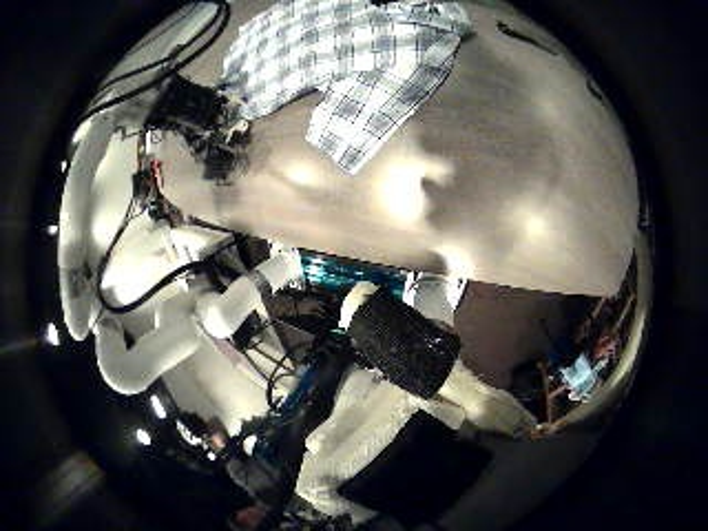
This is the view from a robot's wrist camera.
depth at the spot at (472, 315): 108.5cm
camera depth of the spot at (253, 186): 35.3cm
distant one of the spot at (262, 167), the spot at (479, 231): The spot at (262, 167)
the spot at (264, 153)/the spot at (348, 262) farther from lens: The spot at (348, 262)
est. distance the spot at (479, 231) to the spot at (253, 186): 47.4cm
the spot at (313, 109) z distance from camera: 21.9cm
